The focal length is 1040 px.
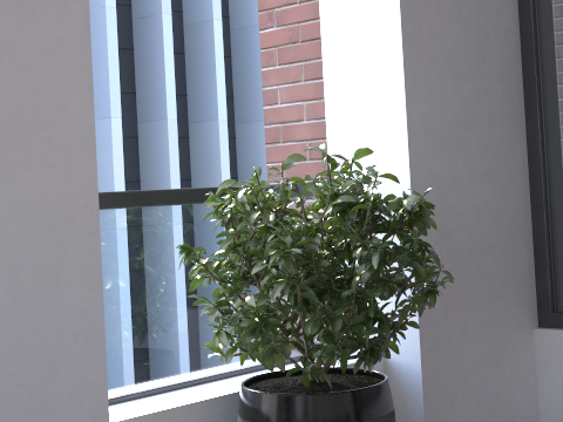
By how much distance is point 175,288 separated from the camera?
3.16 meters

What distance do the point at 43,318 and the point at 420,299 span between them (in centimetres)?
96

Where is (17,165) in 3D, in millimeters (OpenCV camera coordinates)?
(-604, -103, 2356)

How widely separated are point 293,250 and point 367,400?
482 millimetres

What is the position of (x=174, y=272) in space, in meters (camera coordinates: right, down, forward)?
(-0.33, 0.19, 3.16)

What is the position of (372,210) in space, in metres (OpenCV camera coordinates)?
(0.24, 0.00, 2.78)

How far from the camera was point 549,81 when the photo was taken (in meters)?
4.01

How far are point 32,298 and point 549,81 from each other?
7.83ft

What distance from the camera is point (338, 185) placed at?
113 inches

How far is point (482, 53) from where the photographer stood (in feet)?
12.6

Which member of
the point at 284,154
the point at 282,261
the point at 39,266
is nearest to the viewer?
the point at 39,266

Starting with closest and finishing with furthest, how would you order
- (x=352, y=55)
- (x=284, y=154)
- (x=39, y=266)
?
(x=39, y=266)
(x=352, y=55)
(x=284, y=154)

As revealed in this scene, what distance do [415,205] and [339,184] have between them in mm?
289

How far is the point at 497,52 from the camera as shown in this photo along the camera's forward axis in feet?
12.9

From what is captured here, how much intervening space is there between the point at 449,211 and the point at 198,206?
0.94 meters

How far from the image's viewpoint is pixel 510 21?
4.01 meters

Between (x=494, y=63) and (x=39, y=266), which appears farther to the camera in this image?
(x=494, y=63)

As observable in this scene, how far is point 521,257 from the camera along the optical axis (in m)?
4.00

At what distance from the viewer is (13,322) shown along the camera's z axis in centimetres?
234

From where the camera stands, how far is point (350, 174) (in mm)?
2785

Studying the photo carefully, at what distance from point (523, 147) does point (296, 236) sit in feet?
5.38

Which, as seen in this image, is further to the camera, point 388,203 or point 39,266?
point 388,203
